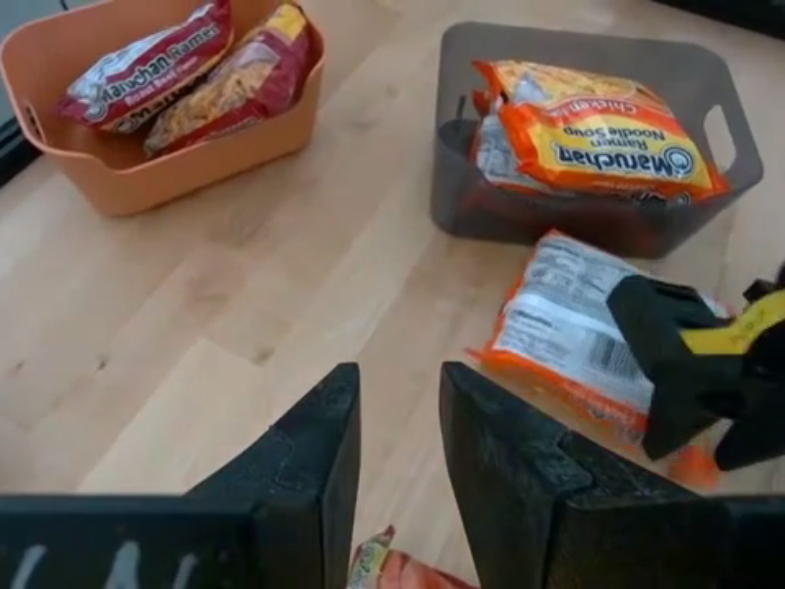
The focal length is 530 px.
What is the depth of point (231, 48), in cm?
36.0
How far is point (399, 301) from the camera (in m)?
0.351
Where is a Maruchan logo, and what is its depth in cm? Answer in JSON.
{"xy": [671, 164], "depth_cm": 32.3}
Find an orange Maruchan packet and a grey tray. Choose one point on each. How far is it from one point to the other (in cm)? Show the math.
Orange Maruchan packet: pixel (596, 133), depth: about 32.4 cm
Grey tray: pixel (478, 211), depth: about 34.9 cm
Offset across the image: about 8.0 cm
Depth offset = 34.9 - 32.4 = 2.5 cm
Total distance = sqrt(offset across the image^2 + depth offset^2) = sqrt(8.0^2 + 2.5^2) = 8.4 cm
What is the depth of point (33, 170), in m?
0.403
